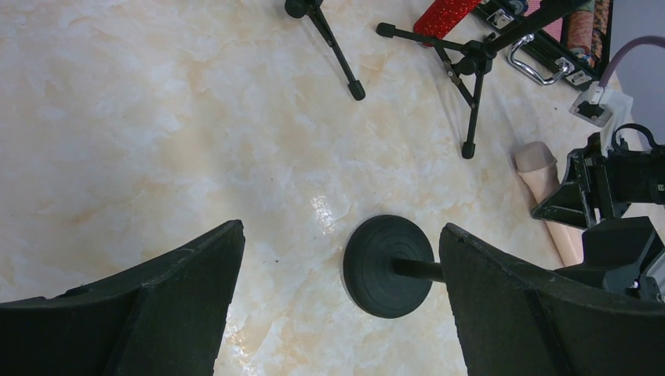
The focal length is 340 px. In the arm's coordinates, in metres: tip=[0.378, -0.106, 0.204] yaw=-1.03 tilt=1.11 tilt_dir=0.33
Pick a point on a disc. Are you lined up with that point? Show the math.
Disc: pixel (389, 294)
Where the gripper would land if lowered vertically: (258, 244)
Offset right in the picture: about 0.135 m
Offset up in the picture: about -0.049 m
Picture right, in the arm's axes = (cos(yaw), sin(yaw)) = (cos(-1.03), sin(-1.03)) = (0.515, -0.857)
Picture up, in the arm's axes = (-sin(yaw), cos(yaw)) = (0.857, 0.515)
Move = offset right * picture right + offset up * picture up = 0.135 * (0.515, -0.857) + (-0.049) * (0.857, 0.515) = (0.028, -0.141) m
New position = tip + move = (0.378, -0.106) + (0.028, -0.141) = (0.406, -0.247) m
Distance to move = sqrt(0.028^2 + (-0.141)^2) = 0.144 m
Lined up (within 0.02 m)? 0.144 >= 0.02, so no
